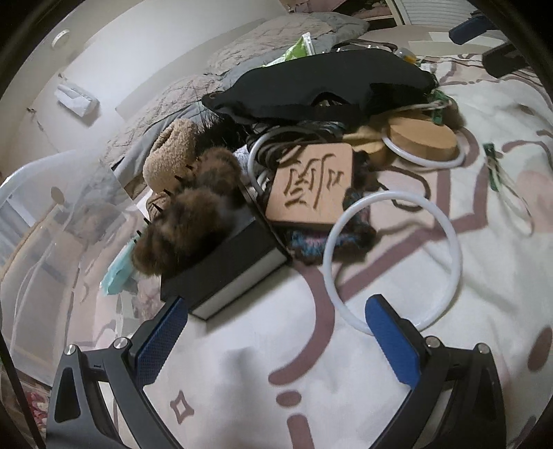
* **camera depth of the surface at (x=185, y=234):** 12 cm.
* **which nearer the surface at (x=217, y=204) vs the surface at (x=288, y=118):** The surface at (x=217, y=204).
* **camera depth of the surface at (x=379, y=90):** 14 cm.
* **distance camera to the surface at (x=419, y=189):** 13 cm.
